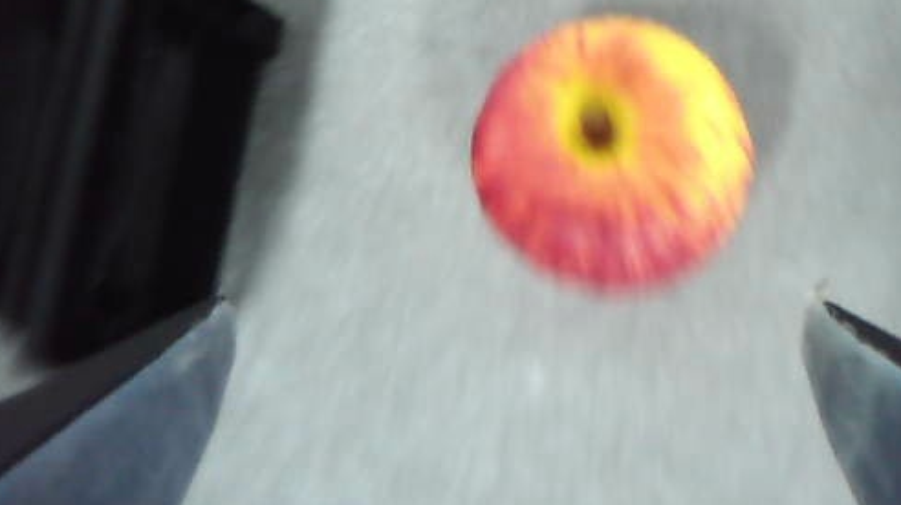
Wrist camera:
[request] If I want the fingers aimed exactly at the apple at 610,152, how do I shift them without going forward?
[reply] Right: 2.0 centimetres, up: 0.1 centimetres.
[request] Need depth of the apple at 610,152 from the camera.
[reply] 20.3 centimetres.
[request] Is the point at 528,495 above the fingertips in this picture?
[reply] No.
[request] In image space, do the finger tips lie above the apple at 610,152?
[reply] No.
